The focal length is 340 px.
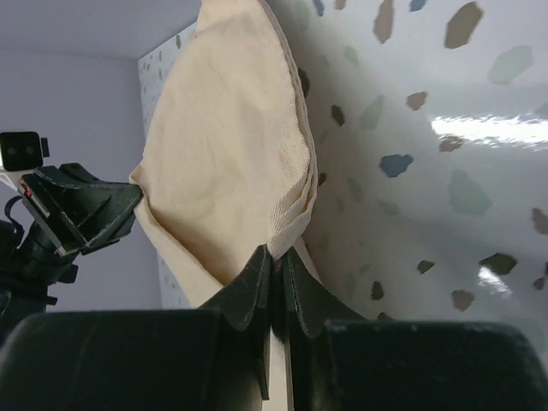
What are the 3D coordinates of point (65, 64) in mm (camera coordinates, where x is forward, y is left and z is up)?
(609, 394, 268)

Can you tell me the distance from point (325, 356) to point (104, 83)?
2.459 feet

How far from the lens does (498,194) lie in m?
0.12

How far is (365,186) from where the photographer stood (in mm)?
174

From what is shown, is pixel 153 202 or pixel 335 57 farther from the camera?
pixel 153 202

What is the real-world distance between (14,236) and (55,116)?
34.6 cm

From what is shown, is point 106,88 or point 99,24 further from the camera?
point 106,88

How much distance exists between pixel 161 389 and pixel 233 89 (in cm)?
21.2

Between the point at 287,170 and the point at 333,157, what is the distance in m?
0.05

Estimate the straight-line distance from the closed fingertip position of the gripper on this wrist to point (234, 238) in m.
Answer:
0.11

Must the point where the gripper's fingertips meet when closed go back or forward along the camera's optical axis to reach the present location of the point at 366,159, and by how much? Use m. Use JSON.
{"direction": "forward", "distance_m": 0.022}

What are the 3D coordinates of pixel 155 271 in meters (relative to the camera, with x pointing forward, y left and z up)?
(0.797, 0.298, -0.143)

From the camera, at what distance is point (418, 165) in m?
0.15

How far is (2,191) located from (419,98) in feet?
2.41

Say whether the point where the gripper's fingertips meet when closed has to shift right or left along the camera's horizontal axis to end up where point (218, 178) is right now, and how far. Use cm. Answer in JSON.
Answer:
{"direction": "left", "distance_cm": 4.6}

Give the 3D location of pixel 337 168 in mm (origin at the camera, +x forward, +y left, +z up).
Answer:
(191, -32, 24)

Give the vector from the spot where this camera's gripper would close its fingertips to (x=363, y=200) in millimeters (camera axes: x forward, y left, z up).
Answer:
(28, -45, 23)

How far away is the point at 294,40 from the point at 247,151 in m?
0.07

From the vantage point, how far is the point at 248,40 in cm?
19.8

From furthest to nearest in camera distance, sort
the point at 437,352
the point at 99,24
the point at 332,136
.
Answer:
1. the point at 99,24
2. the point at 332,136
3. the point at 437,352

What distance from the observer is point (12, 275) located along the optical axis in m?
0.38

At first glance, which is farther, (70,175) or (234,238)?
(70,175)

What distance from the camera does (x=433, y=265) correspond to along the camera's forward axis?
0.482 feet

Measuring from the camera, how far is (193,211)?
28.4 centimetres

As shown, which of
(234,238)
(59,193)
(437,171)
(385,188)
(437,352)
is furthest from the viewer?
(59,193)

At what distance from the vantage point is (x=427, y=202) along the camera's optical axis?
145mm

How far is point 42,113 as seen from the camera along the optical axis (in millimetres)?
609
